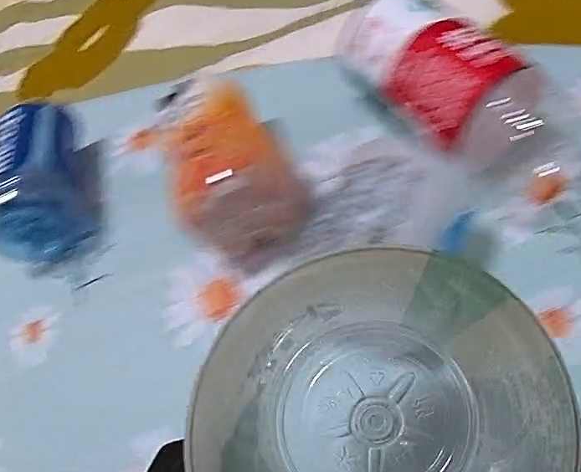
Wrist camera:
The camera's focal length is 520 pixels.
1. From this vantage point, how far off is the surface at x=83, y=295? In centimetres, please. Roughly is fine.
29 centimetres
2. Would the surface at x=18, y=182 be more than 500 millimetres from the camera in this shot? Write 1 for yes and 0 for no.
0
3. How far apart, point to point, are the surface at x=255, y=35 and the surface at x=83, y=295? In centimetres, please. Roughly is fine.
42 centimetres
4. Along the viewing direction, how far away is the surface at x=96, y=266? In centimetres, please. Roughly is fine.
29 centimetres
